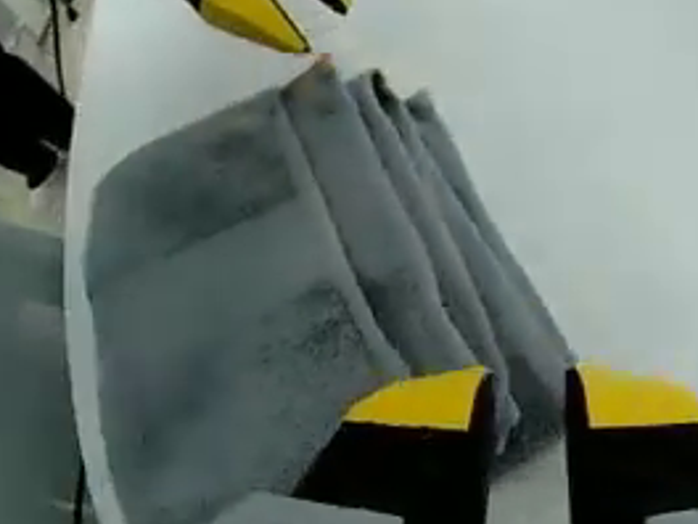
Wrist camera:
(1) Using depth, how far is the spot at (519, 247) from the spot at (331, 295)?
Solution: roughly 2.9 inches
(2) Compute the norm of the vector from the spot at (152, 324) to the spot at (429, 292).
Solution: roughly 4.5 inches
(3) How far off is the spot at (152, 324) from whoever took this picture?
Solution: roughly 8.5 inches
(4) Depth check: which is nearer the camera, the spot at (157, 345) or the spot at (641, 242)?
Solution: the spot at (641, 242)
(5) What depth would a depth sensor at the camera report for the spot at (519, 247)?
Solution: roughly 8.1 inches
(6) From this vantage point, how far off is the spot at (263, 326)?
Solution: roughly 7.8 inches
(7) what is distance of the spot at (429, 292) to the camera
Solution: roughly 6.9 inches
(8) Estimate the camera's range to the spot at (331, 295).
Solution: roughly 7.5 inches
